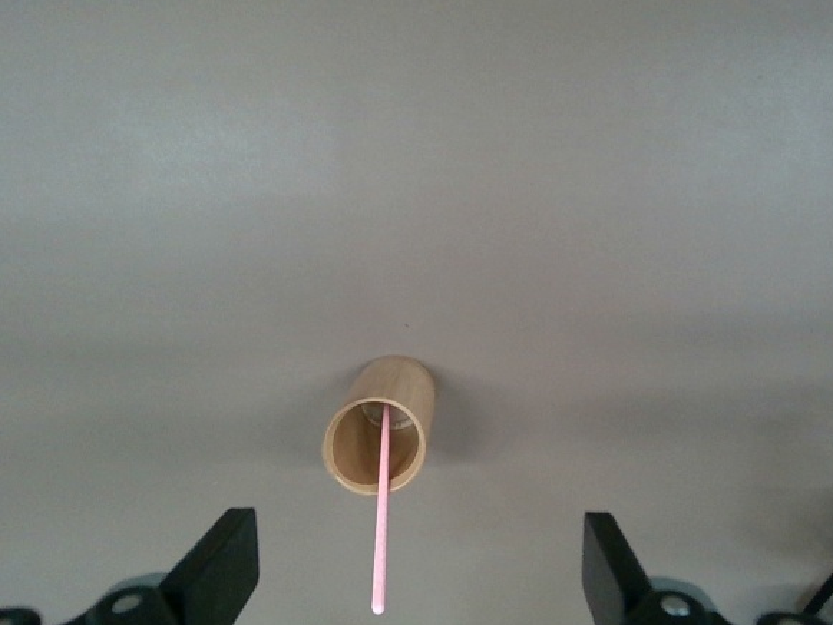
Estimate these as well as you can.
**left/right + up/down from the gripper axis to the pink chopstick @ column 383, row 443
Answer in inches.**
2.0 inches left, 2.9 inches down

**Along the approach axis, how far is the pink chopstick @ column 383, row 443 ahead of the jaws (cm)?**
29.2 centimeters

